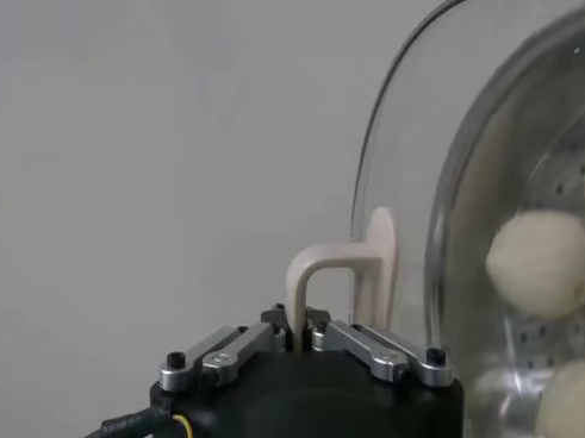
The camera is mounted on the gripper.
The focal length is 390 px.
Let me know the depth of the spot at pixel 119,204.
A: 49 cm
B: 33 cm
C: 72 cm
A

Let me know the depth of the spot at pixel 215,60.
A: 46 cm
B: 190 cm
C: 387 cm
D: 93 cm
A

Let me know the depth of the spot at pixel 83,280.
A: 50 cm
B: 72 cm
A

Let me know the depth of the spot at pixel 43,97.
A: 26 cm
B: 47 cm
B

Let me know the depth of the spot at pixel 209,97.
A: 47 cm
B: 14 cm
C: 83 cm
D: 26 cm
A

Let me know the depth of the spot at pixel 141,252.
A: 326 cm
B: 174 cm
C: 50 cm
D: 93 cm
C

